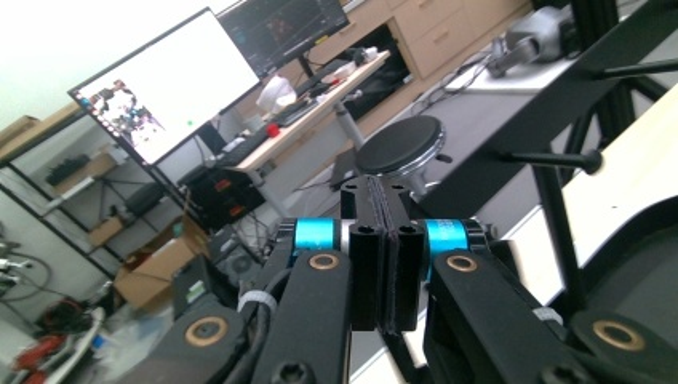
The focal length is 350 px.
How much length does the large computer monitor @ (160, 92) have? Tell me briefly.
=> Measured along its longest side, the large computer monitor @ (160, 92) is about 0.59 meters.
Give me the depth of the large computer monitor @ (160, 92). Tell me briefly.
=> The estimated depth of the large computer monitor @ (160, 92) from the camera is 1.32 meters.
